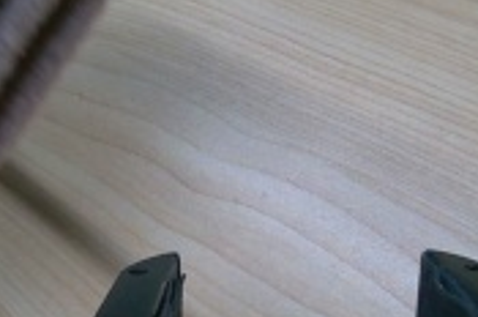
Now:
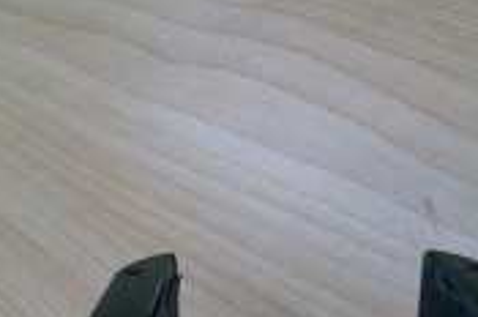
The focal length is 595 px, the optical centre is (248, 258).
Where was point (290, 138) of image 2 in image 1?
[305, 283]
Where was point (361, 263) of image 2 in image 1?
out of view
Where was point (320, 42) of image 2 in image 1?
[340, 186]
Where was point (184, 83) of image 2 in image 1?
[207, 213]
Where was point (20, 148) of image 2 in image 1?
[46, 263]
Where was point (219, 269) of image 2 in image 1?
out of view
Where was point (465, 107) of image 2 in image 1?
hidden
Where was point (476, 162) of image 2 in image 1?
out of view
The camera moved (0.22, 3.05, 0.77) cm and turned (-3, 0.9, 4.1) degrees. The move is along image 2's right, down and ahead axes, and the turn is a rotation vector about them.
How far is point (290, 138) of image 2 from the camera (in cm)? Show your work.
In image 1: (305, 283)
Lens distortion: small
With the camera's turn undone = (305, 283) rotated by (3, -0.9, -4.1) degrees = (296, 248)
Shift in y = 248 − 138 = 110 px
Pixels from centre = 248 − 258 = -10 px
Depth = (focal length × move down − pixels from centre × move ahead) / shift = (595 × 3.05 − (-10) × 0.77) / 110 = (1814.75 − (-7.7)) / 110 = 1822.45 / 110 = 16.6 cm
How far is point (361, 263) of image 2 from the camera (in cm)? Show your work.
In image 1: out of view, so can't triangulate
Depth ≈ 14.4 cm
